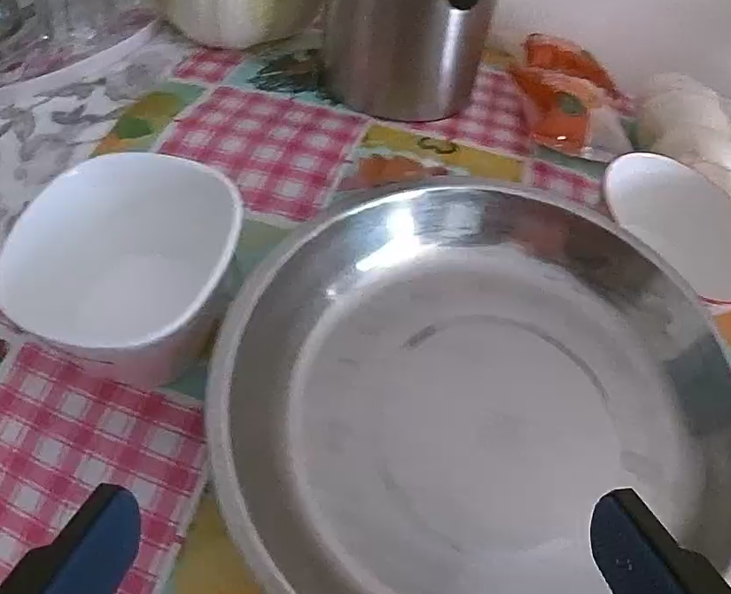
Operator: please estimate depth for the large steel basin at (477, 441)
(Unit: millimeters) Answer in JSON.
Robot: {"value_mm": 217}
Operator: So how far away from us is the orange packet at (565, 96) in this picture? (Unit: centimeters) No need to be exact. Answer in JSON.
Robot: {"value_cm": 36}
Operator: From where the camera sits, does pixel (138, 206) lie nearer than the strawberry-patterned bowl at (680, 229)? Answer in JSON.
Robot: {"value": true}
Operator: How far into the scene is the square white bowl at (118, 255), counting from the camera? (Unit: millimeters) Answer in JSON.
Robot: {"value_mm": 279}
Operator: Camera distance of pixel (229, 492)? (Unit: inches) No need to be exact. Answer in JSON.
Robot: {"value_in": 6}
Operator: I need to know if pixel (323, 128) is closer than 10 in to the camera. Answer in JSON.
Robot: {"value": false}
